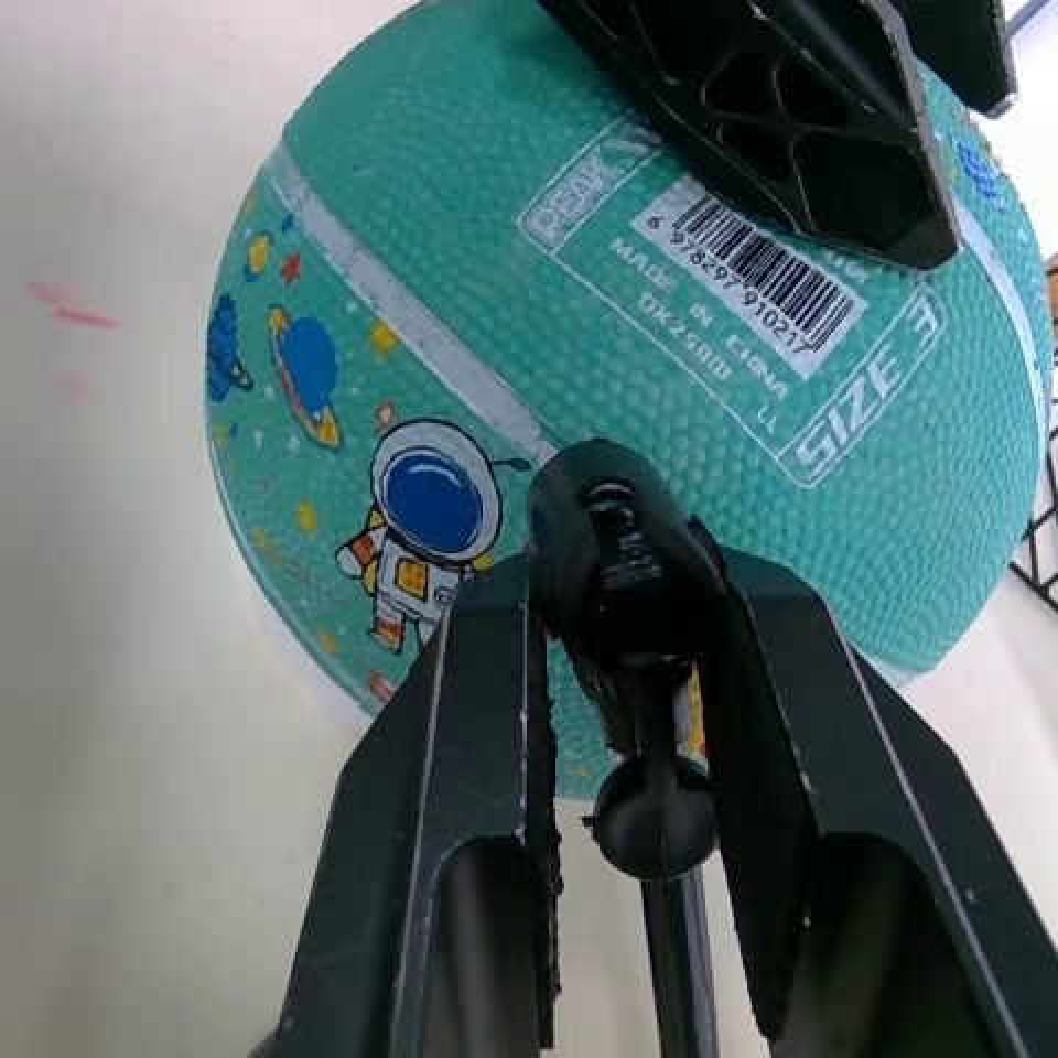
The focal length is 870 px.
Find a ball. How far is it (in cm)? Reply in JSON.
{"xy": [481, 276], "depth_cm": 11.4}
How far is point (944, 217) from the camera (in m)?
0.10
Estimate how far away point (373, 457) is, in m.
0.12
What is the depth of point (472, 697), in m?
0.07
